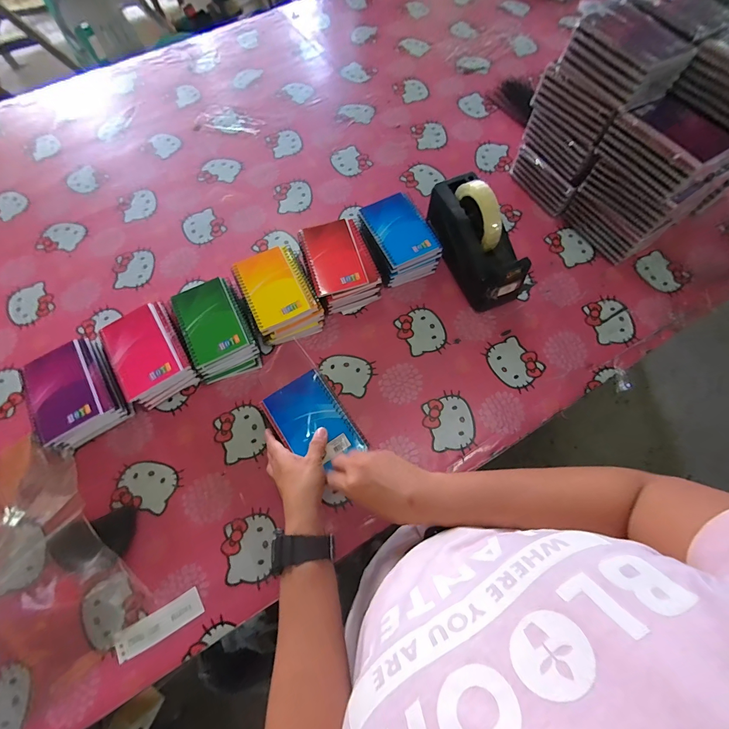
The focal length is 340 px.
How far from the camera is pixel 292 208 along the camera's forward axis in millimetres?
655

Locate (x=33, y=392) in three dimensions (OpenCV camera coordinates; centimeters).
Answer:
(-45.4, 3.9, 47.1)

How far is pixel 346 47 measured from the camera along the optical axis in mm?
840

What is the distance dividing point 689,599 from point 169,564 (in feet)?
1.703

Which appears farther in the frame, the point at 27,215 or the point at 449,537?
the point at 27,215

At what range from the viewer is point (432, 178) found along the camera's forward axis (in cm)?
66.9

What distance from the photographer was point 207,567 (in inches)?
17.56

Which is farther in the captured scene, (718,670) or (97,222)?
(97,222)

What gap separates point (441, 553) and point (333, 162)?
70.8 cm

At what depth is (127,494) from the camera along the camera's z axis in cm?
48.1

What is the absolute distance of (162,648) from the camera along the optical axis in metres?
0.415

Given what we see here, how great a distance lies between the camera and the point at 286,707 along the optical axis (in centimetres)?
28.0

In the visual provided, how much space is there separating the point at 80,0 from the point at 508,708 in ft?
9.188

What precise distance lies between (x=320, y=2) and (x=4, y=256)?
994mm

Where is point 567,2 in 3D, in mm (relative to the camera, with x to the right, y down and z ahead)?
(526, -936, 888)

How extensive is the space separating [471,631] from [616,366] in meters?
0.484

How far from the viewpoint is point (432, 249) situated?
0.553 metres

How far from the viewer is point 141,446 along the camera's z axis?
49.7cm

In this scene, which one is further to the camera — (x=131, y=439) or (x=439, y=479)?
(x=131, y=439)

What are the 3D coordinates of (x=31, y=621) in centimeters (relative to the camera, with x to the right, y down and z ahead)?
(-41.3, 31.8, 42.5)

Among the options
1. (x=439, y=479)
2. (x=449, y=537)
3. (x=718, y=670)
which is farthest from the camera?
(x=439, y=479)

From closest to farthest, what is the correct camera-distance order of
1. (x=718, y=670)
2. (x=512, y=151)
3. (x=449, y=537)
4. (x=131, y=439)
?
(x=718, y=670), (x=449, y=537), (x=131, y=439), (x=512, y=151)

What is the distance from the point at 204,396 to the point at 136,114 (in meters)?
0.699
